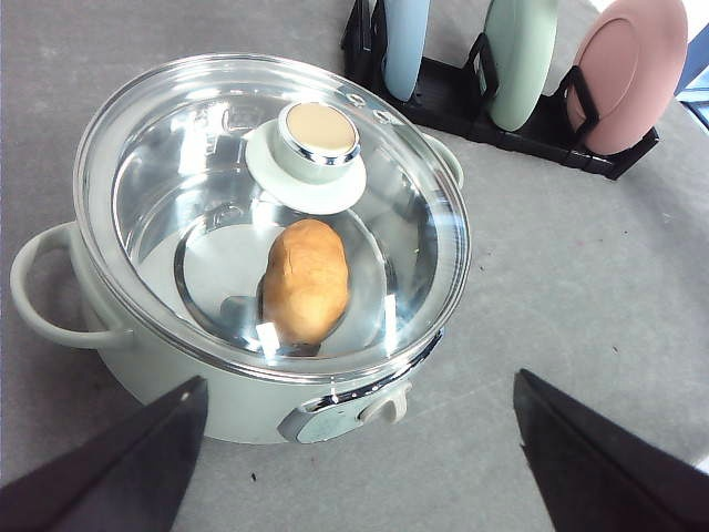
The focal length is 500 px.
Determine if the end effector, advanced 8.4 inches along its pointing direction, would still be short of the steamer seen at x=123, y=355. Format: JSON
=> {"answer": false}
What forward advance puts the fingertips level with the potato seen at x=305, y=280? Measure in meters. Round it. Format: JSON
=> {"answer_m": 0.20}
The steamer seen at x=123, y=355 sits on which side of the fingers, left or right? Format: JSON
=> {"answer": "left"}
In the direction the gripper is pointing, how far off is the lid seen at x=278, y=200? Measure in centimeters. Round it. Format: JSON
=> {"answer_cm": 16}
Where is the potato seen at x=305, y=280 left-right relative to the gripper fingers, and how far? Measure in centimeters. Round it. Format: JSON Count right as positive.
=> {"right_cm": -4}
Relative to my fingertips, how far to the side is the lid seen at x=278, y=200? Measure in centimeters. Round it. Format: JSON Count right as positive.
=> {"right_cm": -5}
